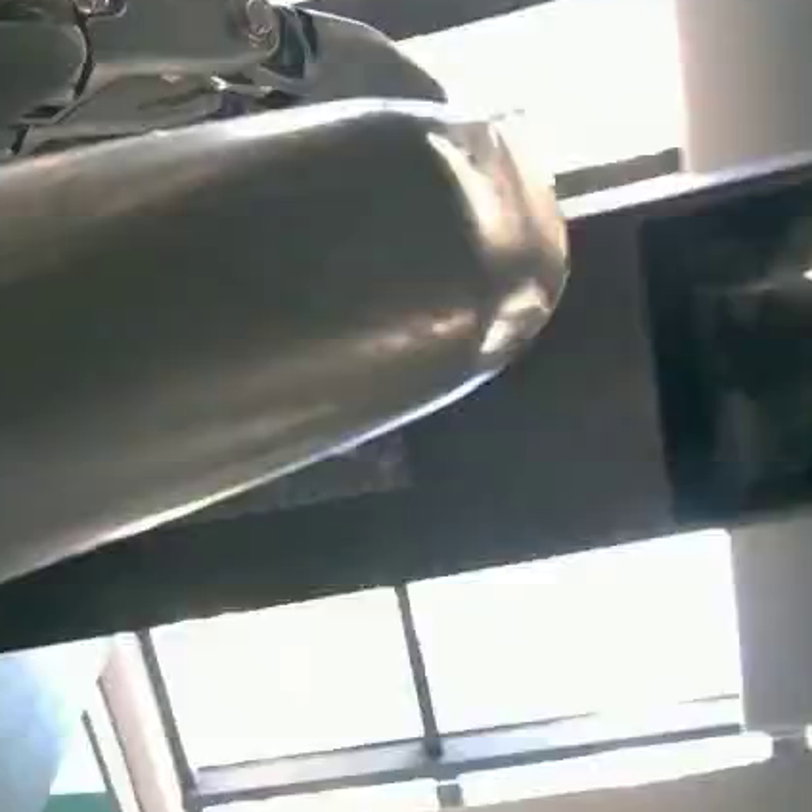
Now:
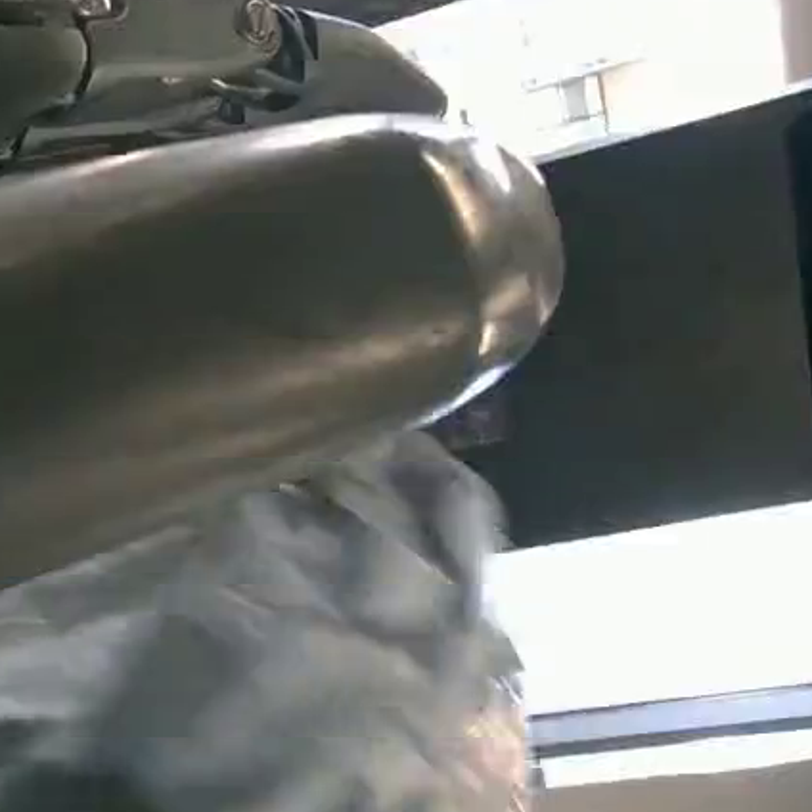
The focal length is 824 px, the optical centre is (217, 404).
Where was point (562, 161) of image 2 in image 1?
hidden
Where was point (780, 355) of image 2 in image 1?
[638, 412]
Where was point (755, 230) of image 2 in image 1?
[617, 307]
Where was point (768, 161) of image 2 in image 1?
[627, 250]
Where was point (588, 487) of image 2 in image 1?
[481, 523]
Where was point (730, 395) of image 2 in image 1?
[598, 446]
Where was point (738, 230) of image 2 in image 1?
[603, 307]
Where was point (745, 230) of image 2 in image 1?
[610, 307]
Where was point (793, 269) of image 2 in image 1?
[648, 340]
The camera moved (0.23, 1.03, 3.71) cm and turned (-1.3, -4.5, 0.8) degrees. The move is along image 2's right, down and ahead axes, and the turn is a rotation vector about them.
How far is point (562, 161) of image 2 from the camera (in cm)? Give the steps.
In image 1: hidden, so can't triangulate
Depth by eye ≈ 28.4 cm
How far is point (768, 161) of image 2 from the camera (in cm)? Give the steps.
In image 1: (627, 250)
Lens distortion: too large to triangulate
Depth by eye ≈ 27.1 cm
